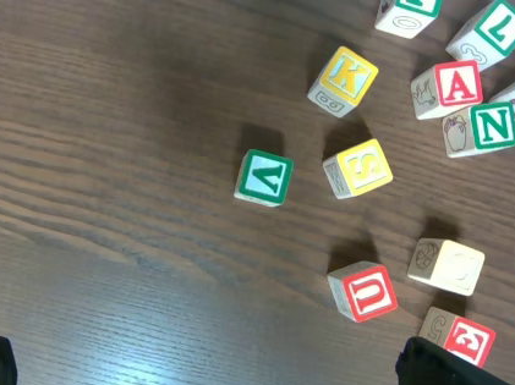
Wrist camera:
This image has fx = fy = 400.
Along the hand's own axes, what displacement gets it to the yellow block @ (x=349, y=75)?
3.8 in to the right, 1.7 in up and 8.0 in forward

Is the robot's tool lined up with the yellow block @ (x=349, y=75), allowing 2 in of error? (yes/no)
No

